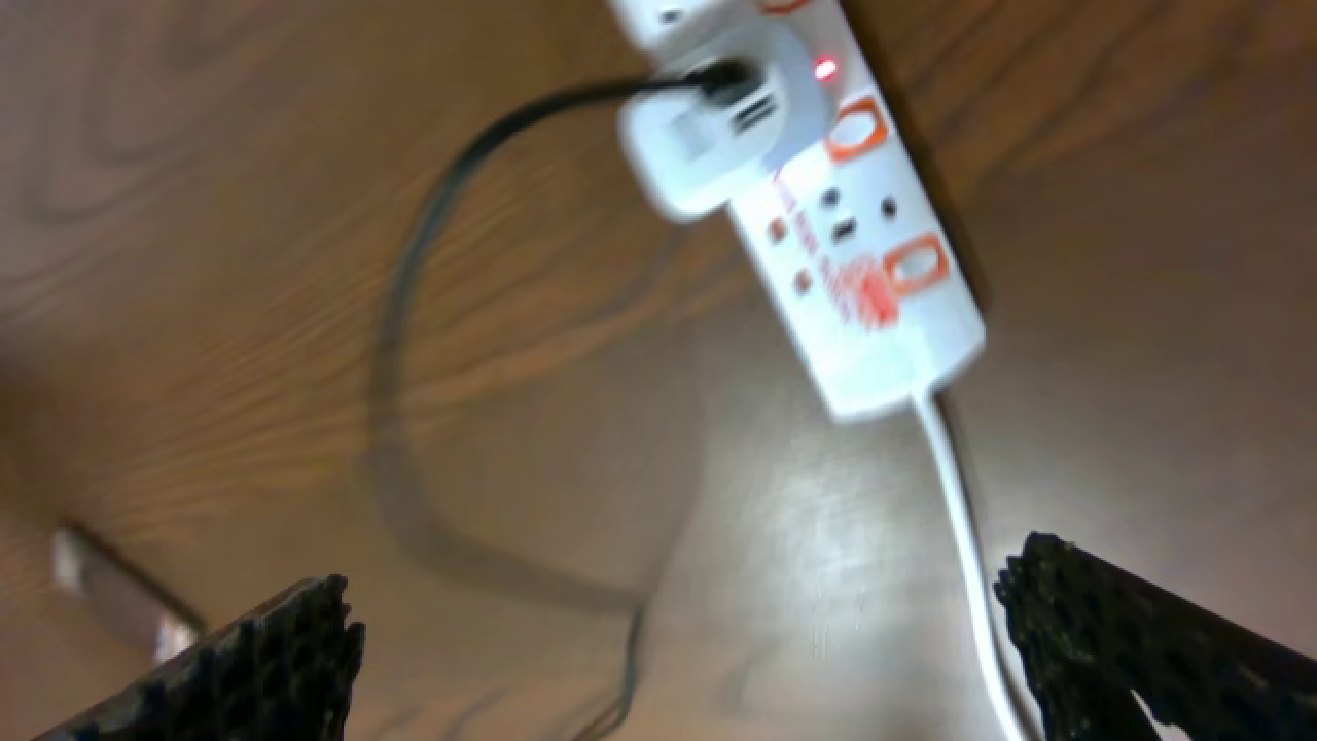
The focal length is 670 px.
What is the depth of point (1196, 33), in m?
0.218
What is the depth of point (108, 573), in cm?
56.9
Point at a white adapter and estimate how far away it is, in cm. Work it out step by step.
Position in the image: (706, 145)
Opposite edges: (637, 170), (811, 60)
Size in pixels = sqrt((811 - 637)^2 + (170 - 60)^2) = 206 px
Actual size ≈ 6.7 cm
Depth = focal length * actual size / size in pixels = 670 * 6.7 / 206 = 21.8 cm
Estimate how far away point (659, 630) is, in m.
0.377
